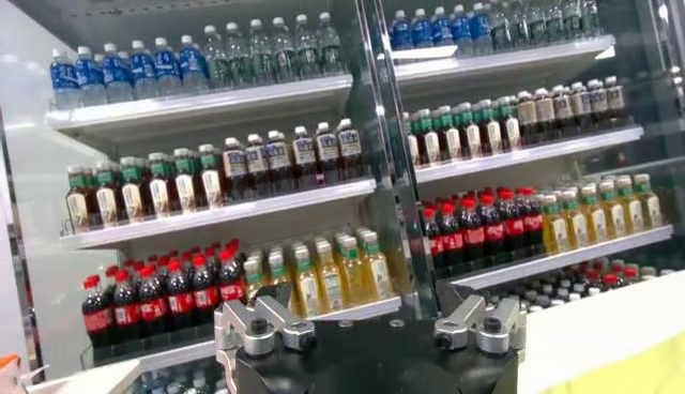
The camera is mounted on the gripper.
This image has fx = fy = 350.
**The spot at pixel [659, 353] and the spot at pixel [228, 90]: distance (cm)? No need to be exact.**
109 centimeters

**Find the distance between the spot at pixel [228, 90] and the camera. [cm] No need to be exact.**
106 centimeters

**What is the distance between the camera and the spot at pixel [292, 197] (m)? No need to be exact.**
1.00 meters

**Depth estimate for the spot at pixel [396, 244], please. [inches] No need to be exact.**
39 inches

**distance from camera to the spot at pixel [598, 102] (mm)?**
1226 millimeters

